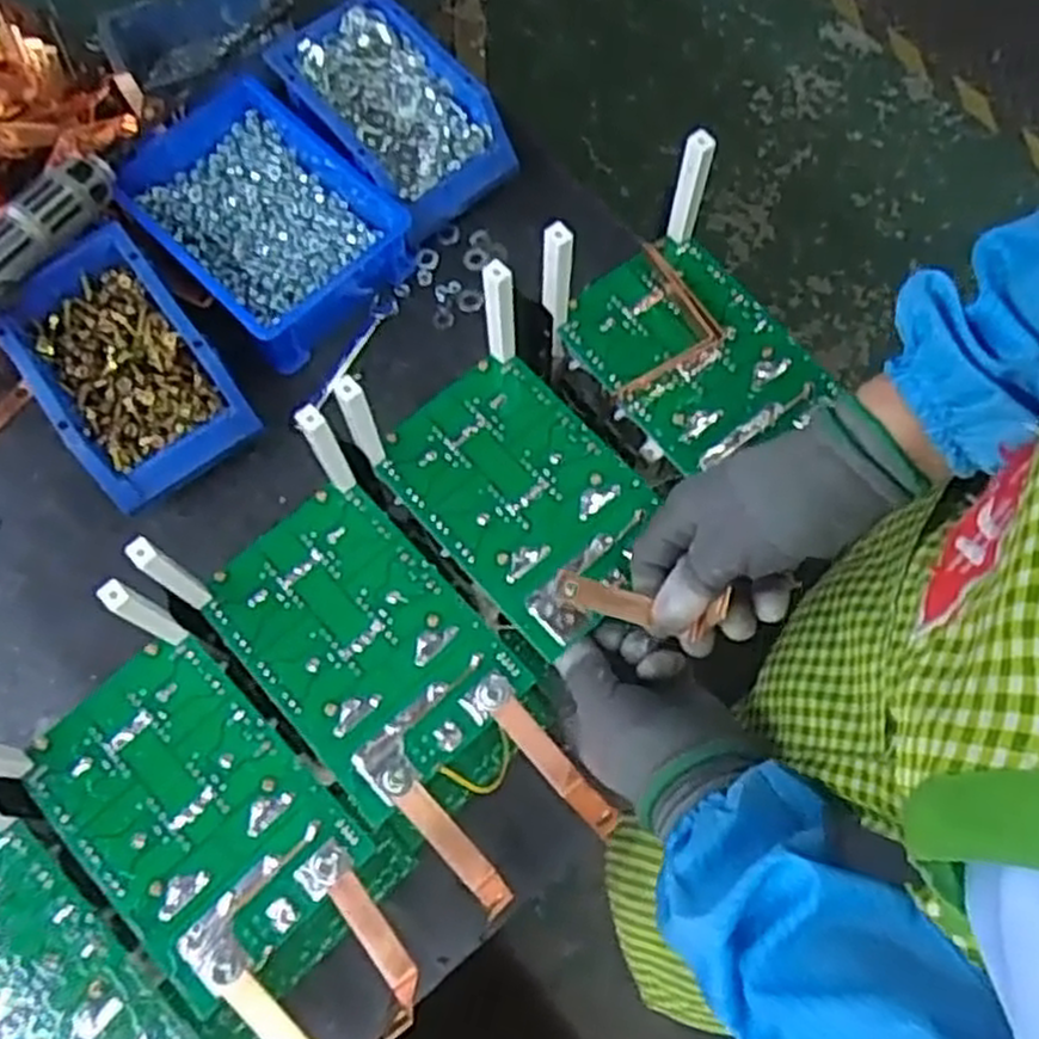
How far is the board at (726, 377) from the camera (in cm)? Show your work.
Edges: (610, 270), (768, 438)
Actual span ≈ 13.9 cm
Span in the image = √((768 − 610)² + (438 − 270)²) = 231 px
Focal length ≈ 910 px
Distance = focal length × actual span ÷ span in the image = 910 × 13.9 ÷ 231 = 54.8 cm
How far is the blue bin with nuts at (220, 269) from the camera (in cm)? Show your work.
Edges: (180, 121), (360, 307)
Actual span ≈ 20.1 cm
Span in the image = √((360 − 180)² + (307 − 121)²) = 259 px
Distance = focal length × actual span ÷ span in the image = 910 × 20.1 ÷ 259 = 70.6 cm
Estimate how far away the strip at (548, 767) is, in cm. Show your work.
Edges: (498, 705), (612, 830)
Actual span ≈ 9.0 cm
Span in the image = √((612 − 498)² + (830 − 705)²) = 169 px
Distance = focal length × actual span ÷ span in the image = 910 × 9.0 ÷ 169 = 48.5 cm
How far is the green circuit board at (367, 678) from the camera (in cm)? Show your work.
Edges: (264, 533), (451, 760)
Actual span ≈ 16.0 cm
Span in the image = √((451 − 264)² + (760 − 533)²) = 294 px
Distance = focal length × actual span ÷ span in the image = 910 × 16.0 ÷ 294 = 49.5 cm
